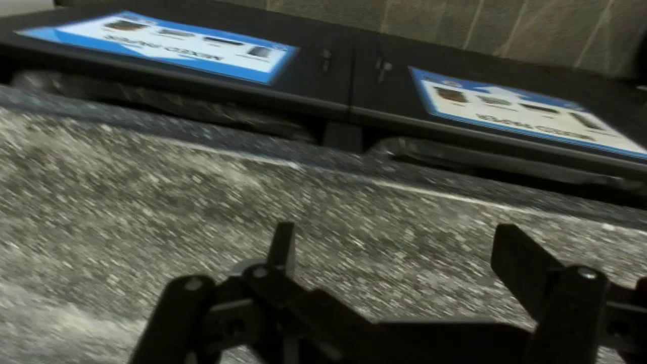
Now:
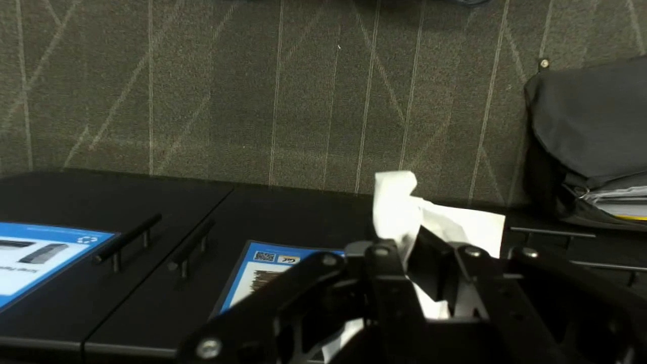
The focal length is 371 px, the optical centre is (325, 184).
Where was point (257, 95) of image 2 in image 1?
out of view
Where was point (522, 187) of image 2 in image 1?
[634, 59]
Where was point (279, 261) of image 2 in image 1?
[444, 83]
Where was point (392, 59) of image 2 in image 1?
out of view
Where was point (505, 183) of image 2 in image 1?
[617, 53]
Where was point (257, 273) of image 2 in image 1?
[435, 88]
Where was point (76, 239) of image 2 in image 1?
[271, 46]
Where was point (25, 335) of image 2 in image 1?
[306, 96]
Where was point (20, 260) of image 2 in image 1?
[247, 52]
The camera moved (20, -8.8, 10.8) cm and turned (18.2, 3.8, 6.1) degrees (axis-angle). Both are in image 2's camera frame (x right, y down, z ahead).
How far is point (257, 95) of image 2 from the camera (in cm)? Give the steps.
In image 1: out of view, so can't triangulate
Depth by eye ≈ 92.5 cm
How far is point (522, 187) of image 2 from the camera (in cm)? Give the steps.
In image 1: (634, 59)
Lens distortion: small
With the camera's turn undone = (634, 59) rotated by (-18.2, -3.8, -6.1) degrees = (570, 157)
Disparity in x = 570 - 522 = 48 px
Pixels from centre = 570 - 325 = 245 px
Depth = (focal length * move right - pixels from centre * move ahead) / disparity = (371 * 20 - 245 * 10.8) / 48 = (7420 - 2646) / 48 = 4774 / 48 = 99.5 cm
